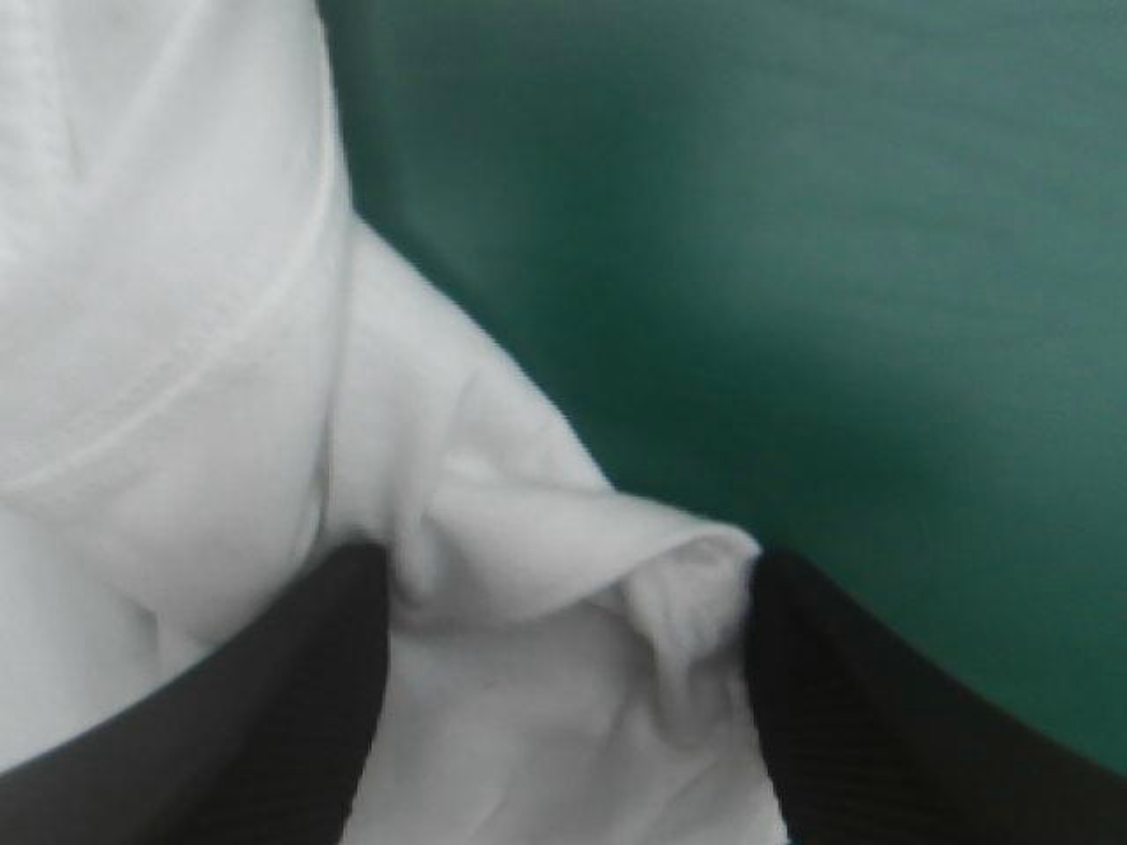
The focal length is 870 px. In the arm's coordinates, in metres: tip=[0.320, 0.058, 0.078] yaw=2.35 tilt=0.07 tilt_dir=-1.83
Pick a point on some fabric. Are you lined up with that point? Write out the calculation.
Fabric: at (240, 395)
Spot straight below the gripper: (571, 610)
Offset right in the image ≈ -0.041 m
Offset up in the image ≈ 0.033 m
Image right, in the arm's axes = (cos(yaw), sin(yaw)) = (cos(2.35), sin(2.35)) = (-0.703, 0.711)
Image up, in the arm's axes = (-sin(yaw), cos(yaw)) = (-0.711, -0.703)
Move = offset right × image right + offset up × image up = -0.041 × (-0.703, 0.711) + 0.033 × (-0.711, -0.703) = (0.005, -0.052) m
New position = tip + move = (0.320, 0.058) + (0.005, -0.052) = (0.325, 0.006) m
Distance to move = √(0.005² + (-0.052)²) = 0.052 m
Lined up (within 0.02 m)? 0.052 ≥ 0.02, so no
